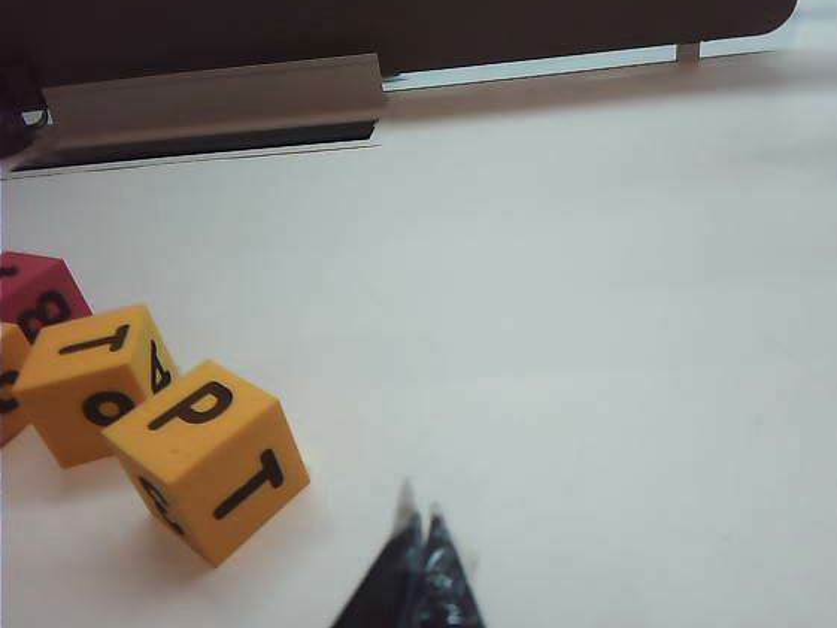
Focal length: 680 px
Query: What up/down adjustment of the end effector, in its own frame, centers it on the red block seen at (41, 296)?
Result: 13.6 centimeters down.
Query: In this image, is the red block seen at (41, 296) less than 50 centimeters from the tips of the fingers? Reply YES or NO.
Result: YES.
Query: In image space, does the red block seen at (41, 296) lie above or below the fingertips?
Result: Above.
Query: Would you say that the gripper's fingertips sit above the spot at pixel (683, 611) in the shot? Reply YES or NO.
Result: YES.
